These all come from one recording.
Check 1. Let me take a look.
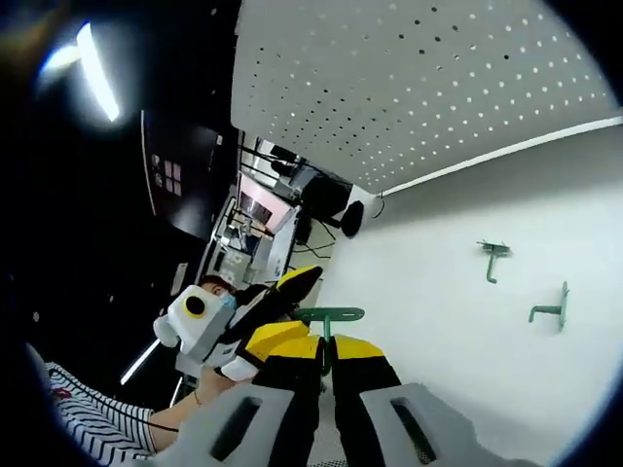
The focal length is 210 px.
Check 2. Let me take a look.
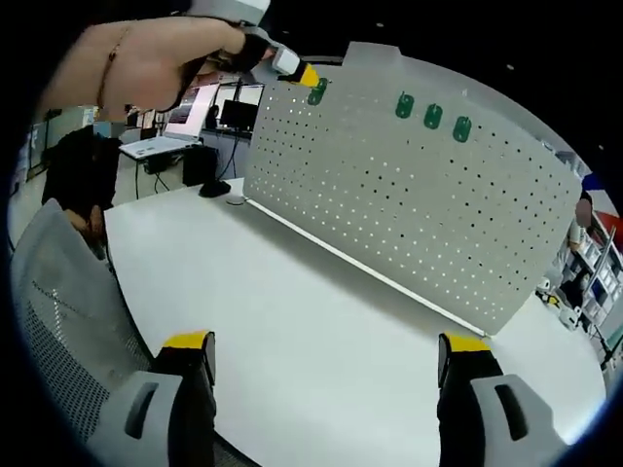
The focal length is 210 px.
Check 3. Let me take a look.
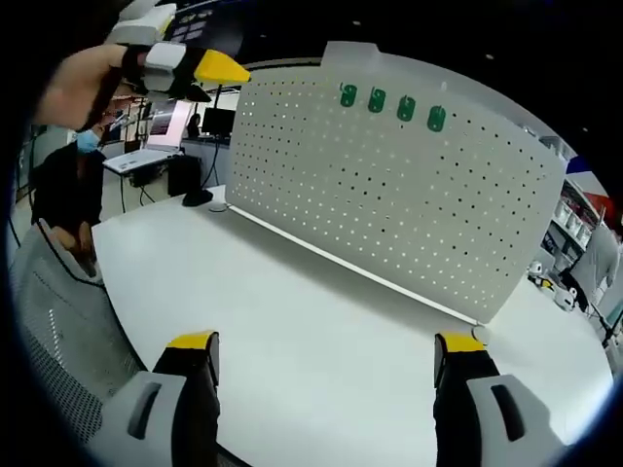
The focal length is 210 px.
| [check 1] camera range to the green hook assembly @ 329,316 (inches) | 5.1 |
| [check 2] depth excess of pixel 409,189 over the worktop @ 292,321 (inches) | 2.3 |
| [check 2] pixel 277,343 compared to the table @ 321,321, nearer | pixel 277,343 |
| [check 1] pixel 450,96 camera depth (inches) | 6.2 |
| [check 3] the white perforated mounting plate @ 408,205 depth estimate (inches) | 12.5 |
